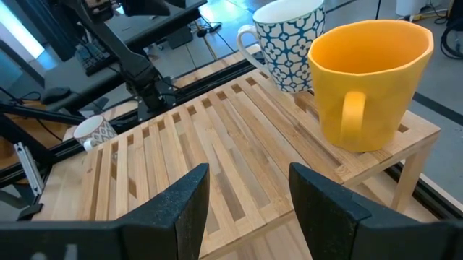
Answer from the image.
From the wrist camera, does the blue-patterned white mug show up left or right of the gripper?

Hmm, right.

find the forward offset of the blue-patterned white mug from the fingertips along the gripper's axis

Close to 18.7cm.

